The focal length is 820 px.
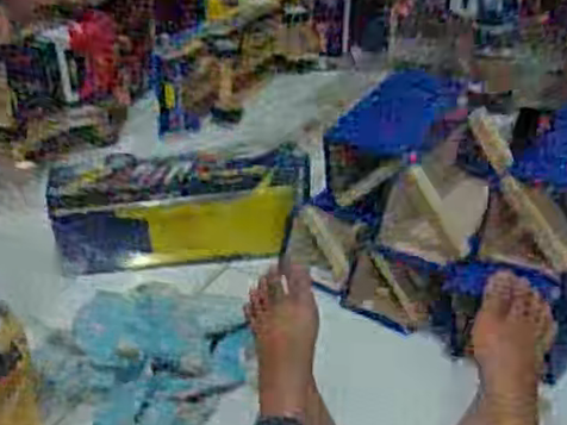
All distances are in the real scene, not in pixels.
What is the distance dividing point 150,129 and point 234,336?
0.694 m

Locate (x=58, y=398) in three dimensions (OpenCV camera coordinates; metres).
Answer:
(-0.246, 0.203, 0.863)

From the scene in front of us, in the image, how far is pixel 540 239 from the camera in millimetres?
942

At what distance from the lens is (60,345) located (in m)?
0.918

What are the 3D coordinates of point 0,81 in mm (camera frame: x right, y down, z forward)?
(-450, -209, 1277)

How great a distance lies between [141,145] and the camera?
1.531 m

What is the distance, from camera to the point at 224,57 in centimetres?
160.6

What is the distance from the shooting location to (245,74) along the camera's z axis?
5.349 feet

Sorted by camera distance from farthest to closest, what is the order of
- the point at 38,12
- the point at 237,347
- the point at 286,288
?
the point at 38,12 → the point at 237,347 → the point at 286,288

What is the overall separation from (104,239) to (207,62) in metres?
0.588

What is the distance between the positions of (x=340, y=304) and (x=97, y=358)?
13.36 inches

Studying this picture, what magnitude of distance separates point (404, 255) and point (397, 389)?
0.571ft

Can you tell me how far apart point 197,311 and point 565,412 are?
0.457 m

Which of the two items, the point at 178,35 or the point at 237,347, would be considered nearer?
the point at 237,347

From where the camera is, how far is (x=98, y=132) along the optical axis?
1459mm

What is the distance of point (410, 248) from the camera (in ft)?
3.305

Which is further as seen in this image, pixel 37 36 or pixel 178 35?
pixel 178 35

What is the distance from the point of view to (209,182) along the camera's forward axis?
114.8 centimetres

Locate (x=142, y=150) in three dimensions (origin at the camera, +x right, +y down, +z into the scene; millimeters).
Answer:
(-267, -117, 1530)

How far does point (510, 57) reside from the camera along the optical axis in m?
1.201

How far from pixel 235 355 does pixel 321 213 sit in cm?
24.9

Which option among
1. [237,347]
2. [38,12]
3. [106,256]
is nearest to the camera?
[237,347]
